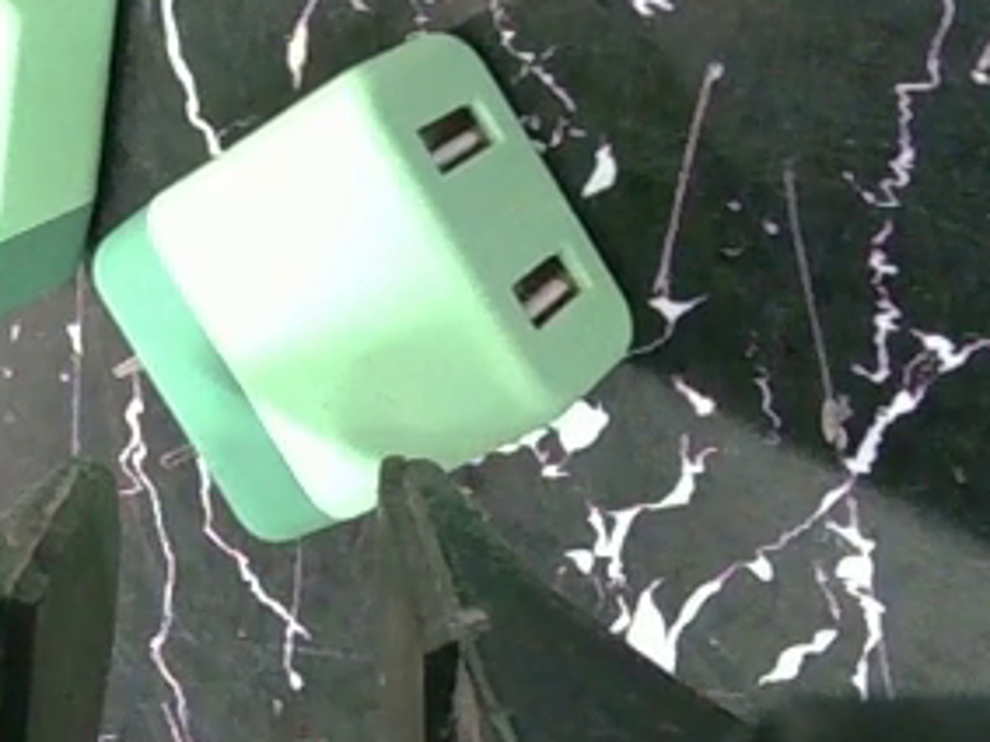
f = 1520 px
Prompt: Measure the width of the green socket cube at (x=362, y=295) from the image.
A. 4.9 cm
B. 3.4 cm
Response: A.

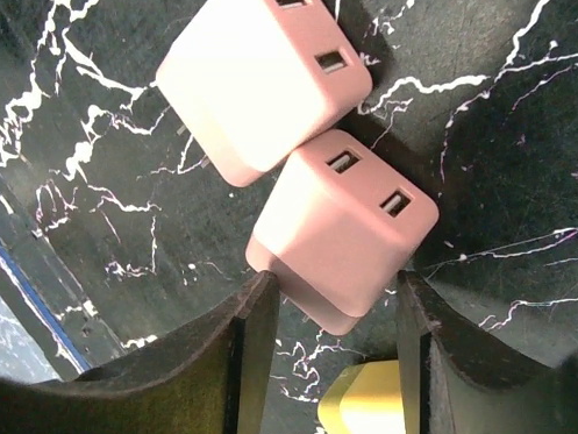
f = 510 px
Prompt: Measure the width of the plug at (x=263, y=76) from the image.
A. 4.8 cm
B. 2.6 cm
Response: A.

